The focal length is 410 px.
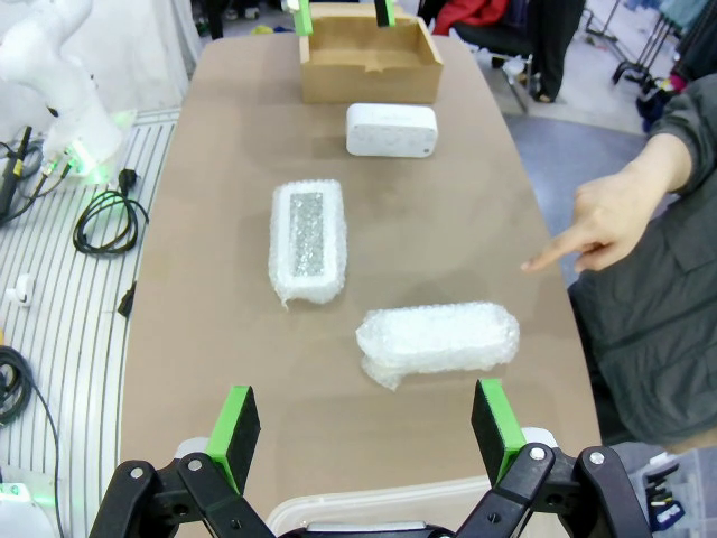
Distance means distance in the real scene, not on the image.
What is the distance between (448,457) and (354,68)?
1.945ft

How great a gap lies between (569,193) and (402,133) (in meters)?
1.660

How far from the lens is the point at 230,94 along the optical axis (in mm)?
685

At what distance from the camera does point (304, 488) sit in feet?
1.311

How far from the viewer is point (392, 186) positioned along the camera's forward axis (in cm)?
59.8

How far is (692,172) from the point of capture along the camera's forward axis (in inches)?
14.81

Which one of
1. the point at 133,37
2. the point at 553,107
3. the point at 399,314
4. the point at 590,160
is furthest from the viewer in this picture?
the point at 553,107

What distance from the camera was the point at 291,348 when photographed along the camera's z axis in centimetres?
47.5

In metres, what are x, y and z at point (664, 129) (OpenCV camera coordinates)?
(0.383, -0.185, 0.386)

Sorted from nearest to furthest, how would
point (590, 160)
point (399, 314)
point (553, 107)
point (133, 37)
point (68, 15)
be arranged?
point (399, 314)
point (68, 15)
point (133, 37)
point (590, 160)
point (553, 107)

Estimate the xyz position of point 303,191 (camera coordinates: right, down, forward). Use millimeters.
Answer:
(-70, -107, 498)

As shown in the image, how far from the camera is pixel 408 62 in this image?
75.6cm

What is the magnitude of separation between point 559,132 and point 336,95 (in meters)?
1.945

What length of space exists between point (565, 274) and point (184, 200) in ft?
5.228

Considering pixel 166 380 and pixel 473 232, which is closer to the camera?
pixel 166 380

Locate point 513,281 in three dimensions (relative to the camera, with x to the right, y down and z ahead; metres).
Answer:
(0.212, 0.006, 0.537)

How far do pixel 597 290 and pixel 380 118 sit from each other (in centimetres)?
44.6

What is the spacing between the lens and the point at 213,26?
1811 millimetres

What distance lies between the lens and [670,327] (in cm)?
45.5

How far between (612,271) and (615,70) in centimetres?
325.7

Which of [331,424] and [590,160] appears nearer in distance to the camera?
[331,424]

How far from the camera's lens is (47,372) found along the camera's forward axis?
1.806 feet
